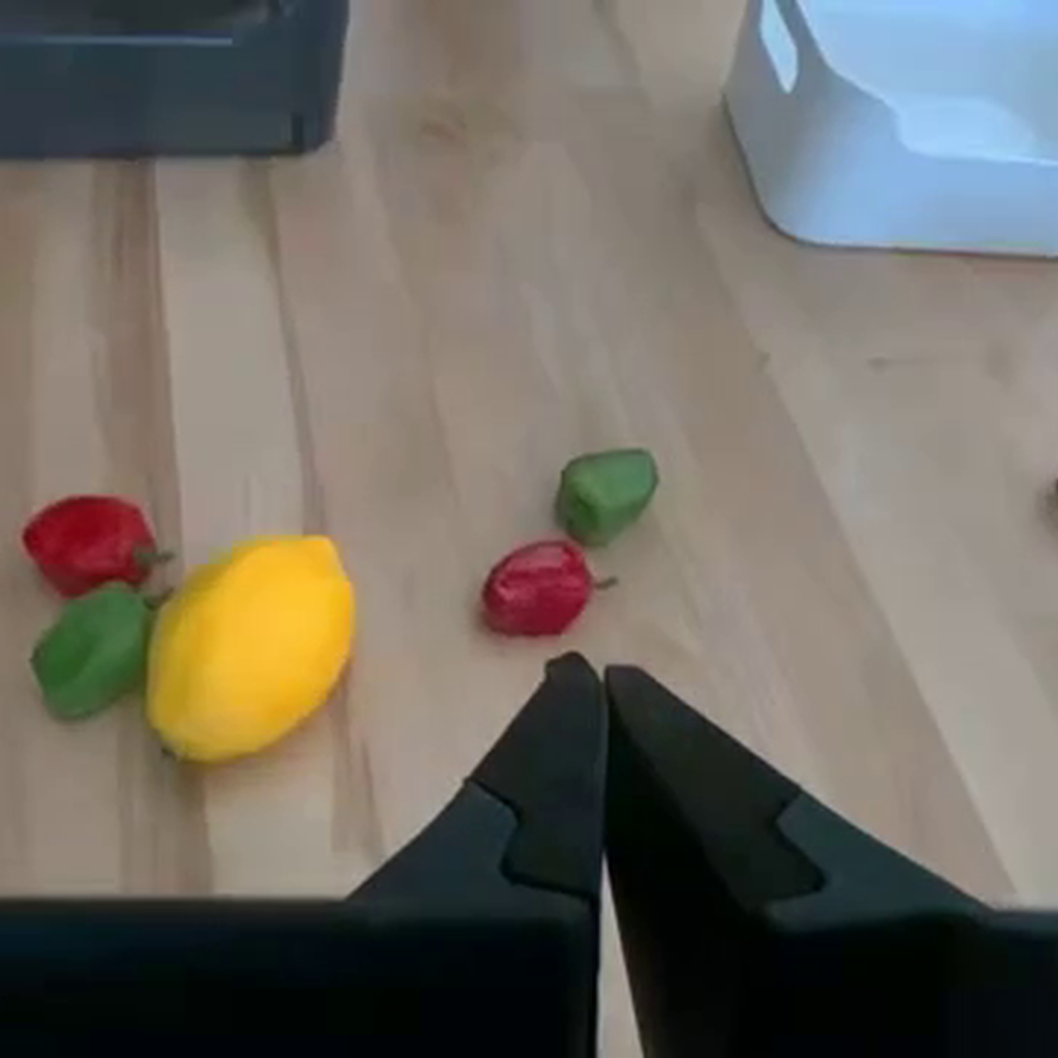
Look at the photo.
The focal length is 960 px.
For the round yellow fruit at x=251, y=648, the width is 2.1 inches.
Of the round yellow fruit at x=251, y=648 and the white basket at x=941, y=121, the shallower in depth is the round yellow fruit.
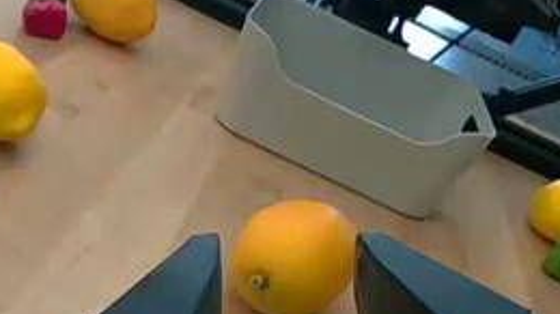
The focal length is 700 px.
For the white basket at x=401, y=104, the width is 6.9 inches.
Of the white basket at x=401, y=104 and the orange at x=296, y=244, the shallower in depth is the orange.
